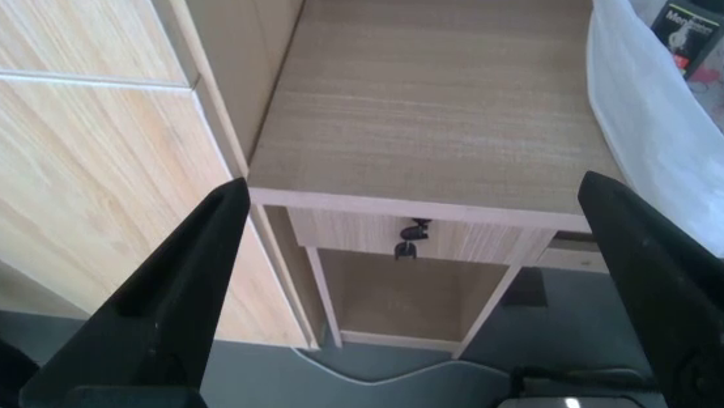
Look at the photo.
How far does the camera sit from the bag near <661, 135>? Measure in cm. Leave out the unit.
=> 34.8
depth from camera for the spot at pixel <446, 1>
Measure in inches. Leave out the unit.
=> 22.9
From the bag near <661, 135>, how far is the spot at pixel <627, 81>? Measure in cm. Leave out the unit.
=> 6.6
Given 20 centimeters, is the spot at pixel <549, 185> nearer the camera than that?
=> no
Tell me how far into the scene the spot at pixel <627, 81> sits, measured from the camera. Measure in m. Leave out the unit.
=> 0.386
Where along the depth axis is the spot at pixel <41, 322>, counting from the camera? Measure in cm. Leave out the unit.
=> 111.1
